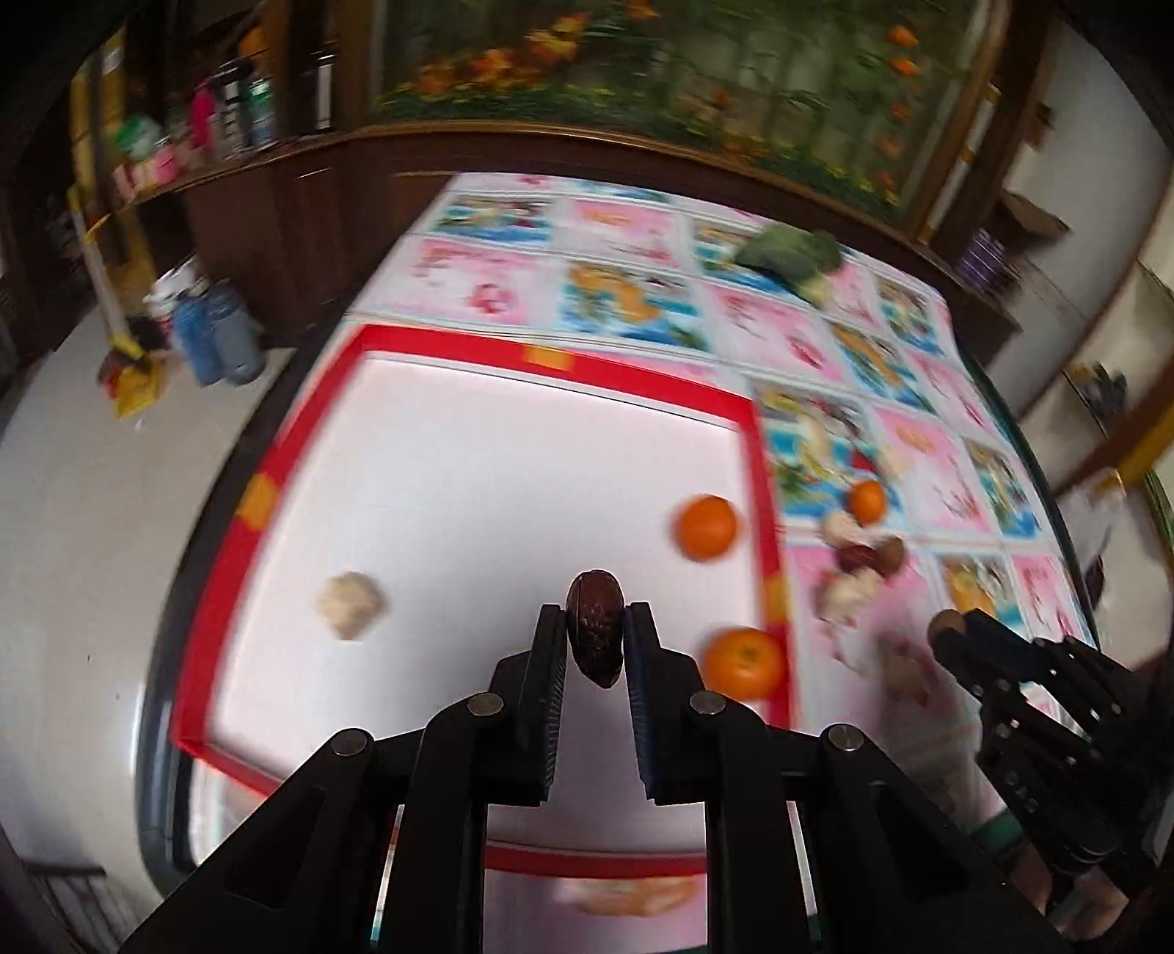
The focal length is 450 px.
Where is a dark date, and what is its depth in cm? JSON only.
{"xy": [594, 631], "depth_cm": 11.4}
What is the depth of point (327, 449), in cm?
22.5
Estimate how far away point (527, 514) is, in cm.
22.7
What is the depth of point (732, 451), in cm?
28.0
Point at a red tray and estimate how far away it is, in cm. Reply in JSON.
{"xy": [759, 469], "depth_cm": 25.3}
